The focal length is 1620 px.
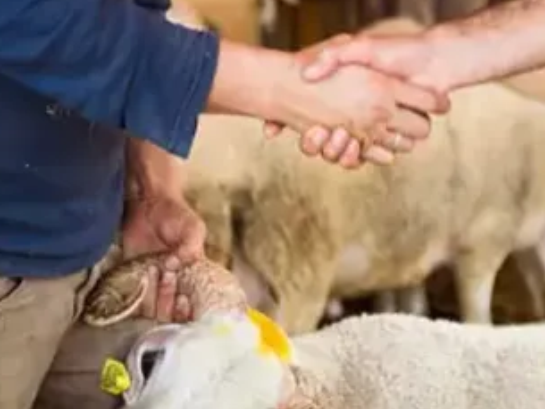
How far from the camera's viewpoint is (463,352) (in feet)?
7.46

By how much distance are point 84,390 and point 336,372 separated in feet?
1.41

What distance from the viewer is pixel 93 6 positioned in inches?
54.6

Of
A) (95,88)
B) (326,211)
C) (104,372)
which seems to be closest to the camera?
(95,88)

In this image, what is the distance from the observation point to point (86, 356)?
1833 millimetres

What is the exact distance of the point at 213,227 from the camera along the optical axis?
3130mm

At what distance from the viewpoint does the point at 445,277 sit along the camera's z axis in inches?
154

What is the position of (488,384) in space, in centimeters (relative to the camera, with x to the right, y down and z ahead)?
(30, 25, 223)

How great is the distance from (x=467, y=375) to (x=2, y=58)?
3.42 ft

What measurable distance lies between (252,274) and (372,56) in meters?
1.61

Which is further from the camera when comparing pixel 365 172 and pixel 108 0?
pixel 365 172

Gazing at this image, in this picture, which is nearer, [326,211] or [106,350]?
[106,350]

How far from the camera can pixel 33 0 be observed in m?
1.37

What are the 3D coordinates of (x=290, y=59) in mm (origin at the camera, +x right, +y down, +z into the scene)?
(17, -141, 1583)

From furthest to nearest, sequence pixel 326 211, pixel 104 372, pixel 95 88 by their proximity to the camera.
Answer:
1. pixel 326 211
2. pixel 104 372
3. pixel 95 88

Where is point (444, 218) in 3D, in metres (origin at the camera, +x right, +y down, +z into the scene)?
(0.36, 0.03, 3.41)

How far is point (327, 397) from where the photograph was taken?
209 cm

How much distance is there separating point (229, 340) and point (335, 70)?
0.43 m

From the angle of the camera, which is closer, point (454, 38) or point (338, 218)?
point (454, 38)

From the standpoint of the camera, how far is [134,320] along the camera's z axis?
1.89m

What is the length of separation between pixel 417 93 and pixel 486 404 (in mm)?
681

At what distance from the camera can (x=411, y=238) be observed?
11.1 feet

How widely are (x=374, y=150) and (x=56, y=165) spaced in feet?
1.10
